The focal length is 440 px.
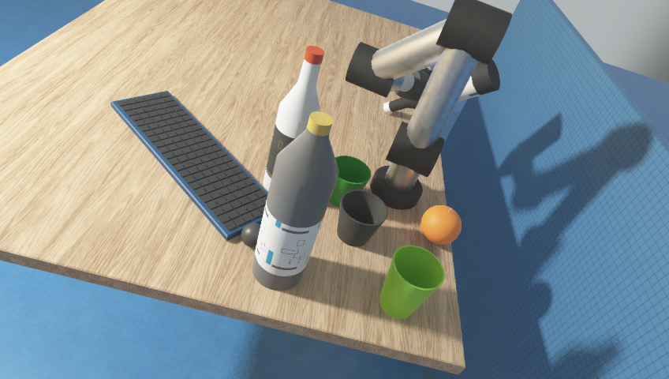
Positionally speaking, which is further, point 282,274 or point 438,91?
point 438,91

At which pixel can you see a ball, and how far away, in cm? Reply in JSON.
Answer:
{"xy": [251, 234], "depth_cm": 74.5}

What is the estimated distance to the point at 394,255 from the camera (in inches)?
27.76

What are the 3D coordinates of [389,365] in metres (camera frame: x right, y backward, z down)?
(0.199, -1.613, 0.638)

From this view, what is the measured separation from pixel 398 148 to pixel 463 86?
0.554 feet

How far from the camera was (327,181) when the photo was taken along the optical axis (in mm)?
582

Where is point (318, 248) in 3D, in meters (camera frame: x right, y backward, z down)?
(-0.030, -0.812, 0.107)

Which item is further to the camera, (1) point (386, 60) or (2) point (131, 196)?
(1) point (386, 60)

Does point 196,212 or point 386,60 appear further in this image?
point 386,60

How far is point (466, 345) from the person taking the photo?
135.8cm

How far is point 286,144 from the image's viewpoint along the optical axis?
0.792 m

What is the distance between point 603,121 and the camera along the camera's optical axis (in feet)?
3.308

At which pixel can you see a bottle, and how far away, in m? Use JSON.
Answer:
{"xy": [296, 205], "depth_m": 0.594}

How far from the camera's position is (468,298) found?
56.48 inches

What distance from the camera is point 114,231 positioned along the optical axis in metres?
0.724

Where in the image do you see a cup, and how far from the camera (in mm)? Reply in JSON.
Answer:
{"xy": [362, 212], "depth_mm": 866}

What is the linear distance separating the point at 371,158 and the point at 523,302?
533 millimetres

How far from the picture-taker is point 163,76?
1.083m

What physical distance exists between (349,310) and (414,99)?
21.20 inches

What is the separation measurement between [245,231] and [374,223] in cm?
24.8
